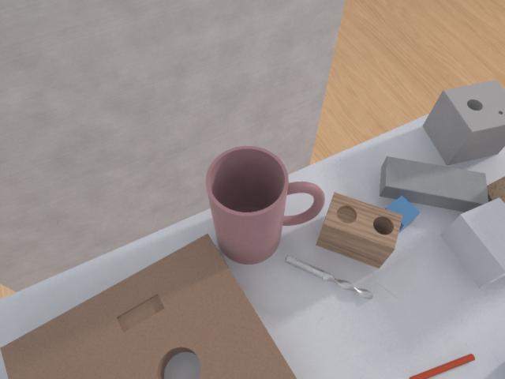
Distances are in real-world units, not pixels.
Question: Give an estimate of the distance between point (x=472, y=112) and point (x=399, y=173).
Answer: 97 millimeters.

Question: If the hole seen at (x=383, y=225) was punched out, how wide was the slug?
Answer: 18 millimeters.

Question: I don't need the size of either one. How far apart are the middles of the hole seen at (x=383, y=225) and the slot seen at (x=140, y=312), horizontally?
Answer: 227 millimeters.

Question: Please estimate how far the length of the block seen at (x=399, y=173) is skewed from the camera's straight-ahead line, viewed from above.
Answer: 77 deg.

